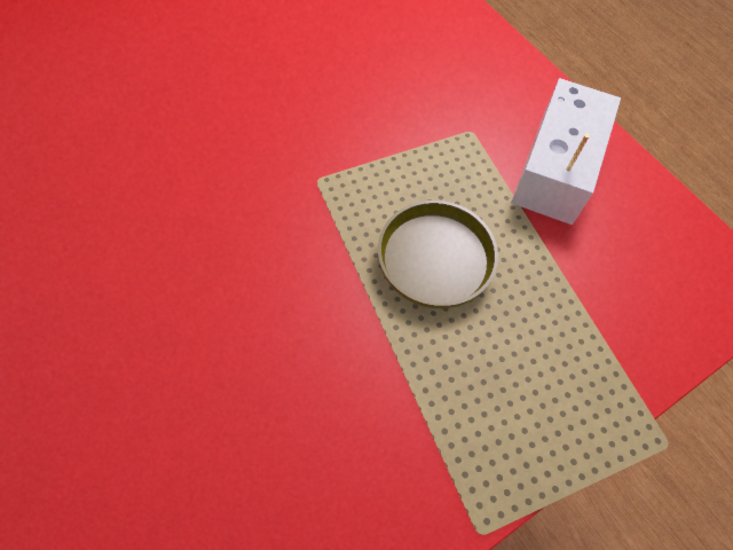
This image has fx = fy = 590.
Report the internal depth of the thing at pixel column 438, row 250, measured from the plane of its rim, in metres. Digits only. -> 0.02
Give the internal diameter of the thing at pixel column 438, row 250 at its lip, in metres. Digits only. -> 0.14
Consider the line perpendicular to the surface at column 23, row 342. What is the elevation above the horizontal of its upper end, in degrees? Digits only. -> 90
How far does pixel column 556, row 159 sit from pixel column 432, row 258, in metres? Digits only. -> 0.20
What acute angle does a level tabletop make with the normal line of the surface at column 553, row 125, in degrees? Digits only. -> 90
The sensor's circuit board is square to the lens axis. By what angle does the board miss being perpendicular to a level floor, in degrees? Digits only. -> 63
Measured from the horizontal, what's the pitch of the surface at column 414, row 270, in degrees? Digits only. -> 0
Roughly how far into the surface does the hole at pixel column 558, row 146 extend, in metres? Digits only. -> 0.01
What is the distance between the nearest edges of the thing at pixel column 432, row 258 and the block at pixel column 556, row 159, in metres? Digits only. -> 0.07
